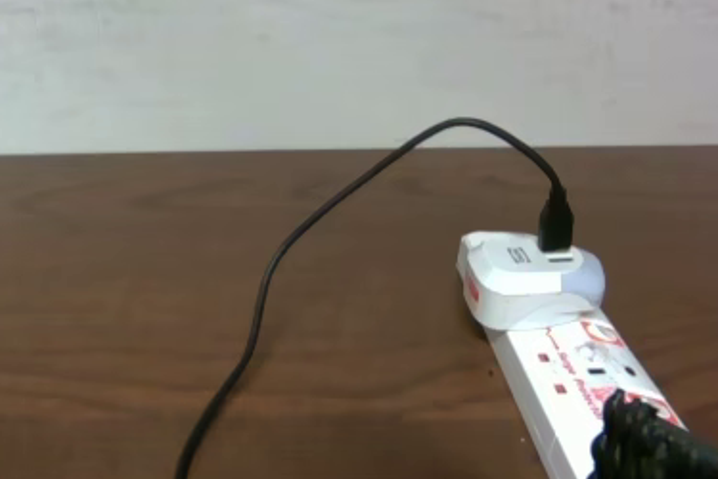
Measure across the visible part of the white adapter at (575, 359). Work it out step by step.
Real size ≈ 6.4 cm
Opposite edges: (510, 390), (621, 338)
Apparent size = √((621 − 510)² + (390 − 338)²) = 123 px
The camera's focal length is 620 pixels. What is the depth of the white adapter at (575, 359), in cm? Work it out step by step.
Distance = focal length × real size / apparent size = 620 × 6.4 / 123 = 32.3 cm
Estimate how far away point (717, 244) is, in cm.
44.1
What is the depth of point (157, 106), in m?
0.60
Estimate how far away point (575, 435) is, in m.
0.27
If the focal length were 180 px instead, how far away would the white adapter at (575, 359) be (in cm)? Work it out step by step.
Distance = focal length × real size / apparent size = 180 × 6.4 / 123 = 9.4 cm
